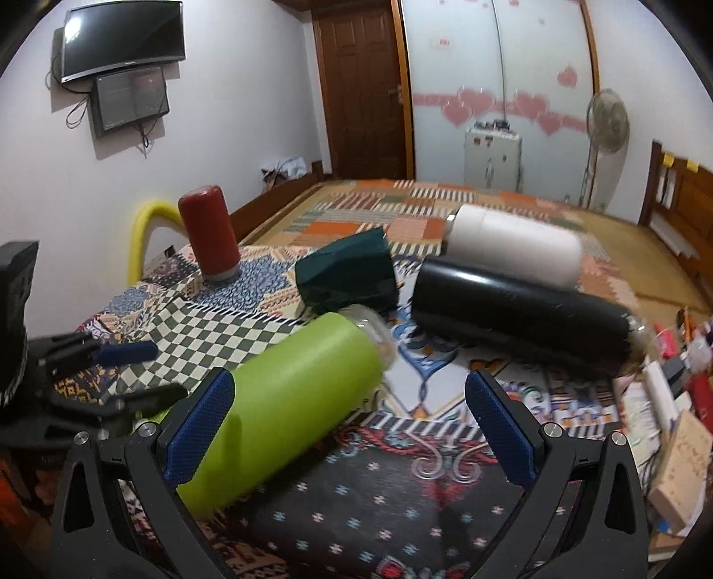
The depth offset of the spot at pixel (x=399, y=242) relative to the spot at pixel (x=558, y=373) is 23 in.
Comparing how far the spot at pixel (x=495, y=317) and the spot at pixel (x=461, y=253) are from the camera, the farther is the spot at pixel (x=461, y=253).
Weighing the spot at pixel (x=344, y=106) against the spot at pixel (x=358, y=511) for camera distance, the nearer is the spot at pixel (x=358, y=511).
The picture puts the spot at pixel (x=292, y=408) at a depth of 5 in.
The straight-line distance between the spot at pixel (x=344, y=106) and the spot at pixel (x=292, y=408) is 113 in.
